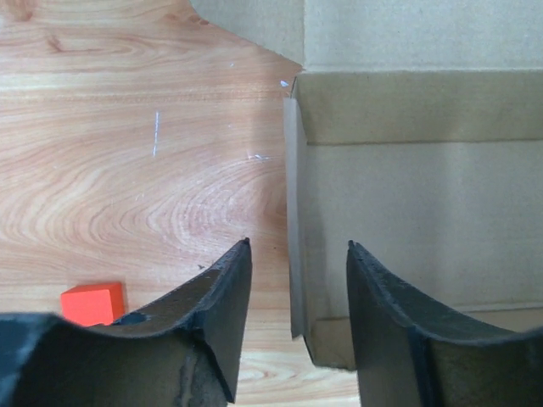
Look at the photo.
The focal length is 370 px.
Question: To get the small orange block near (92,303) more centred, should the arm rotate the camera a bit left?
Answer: Yes

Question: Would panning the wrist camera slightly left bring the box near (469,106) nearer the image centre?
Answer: No

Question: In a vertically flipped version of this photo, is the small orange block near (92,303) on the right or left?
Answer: Left

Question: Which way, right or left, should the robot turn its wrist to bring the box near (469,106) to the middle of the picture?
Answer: Right

